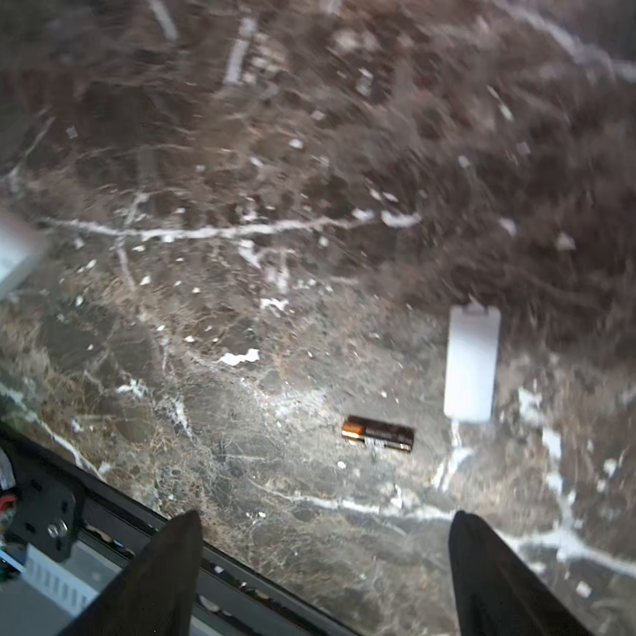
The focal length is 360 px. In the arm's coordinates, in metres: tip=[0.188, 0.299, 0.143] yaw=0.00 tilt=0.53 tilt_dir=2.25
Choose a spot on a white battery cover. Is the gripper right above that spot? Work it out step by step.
White battery cover: pixel (472, 363)
Where the gripper would land: (393, 403)
Error right in the picture: about 0.044 m
Error up in the picture: about 0.026 m
Picture right, in the arm's axes = (cos(yaw), sin(yaw)) = (cos(0.00), sin(0.00)) = (1.000, 0.000)
Picture up, in the arm's axes = (-sin(yaw), cos(yaw)) = (0.000, 1.000)
Move = error right * picture right + error up * picture up = 0.044 * (1.000, 0.000) + 0.026 * (0.000, 1.000) = (0.044, 0.026) m
Goal = tip + move = (0.188, 0.299) + (0.044, 0.026) = (0.232, 0.325) m
Distance to move = sqrt(0.044^2 + 0.026^2) = 0.051 m
Lined up (within 0.02 m)? 0.051 >= 0.02, so no
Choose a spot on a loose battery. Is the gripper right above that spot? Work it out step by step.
Loose battery: pixel (377, 434)
Where the gripper would land: (393, 403)
Error right in the picture: about -0.010 m
Error up in the picture: about -0.019 m
Picture right, in the arm's axes = (cos(yaw), sin(yaw)) = (cos(0.00), sin(0.00)) = (1.000, 0.000)
Picture up, in the arm's axes = (-sin(yaw), cos(yaw)) = (0.000, 1.000)
Move = error right * picture right + error up * picture up = -0.010 * (1.000, 0.000) + (-0.019) * (0.000, 1.000) = (-0.010, -0.019) m
Goal = tip + move = (0.188, 0.299) + (-0.010, -0.019) = (0.178, 0.280) m
Distance to move = sqrt((-0.010)^2 + (-0.019)^2) = 0.021 m
Lined up (within 0.02 m)? 0.021 >= 0.02, so no
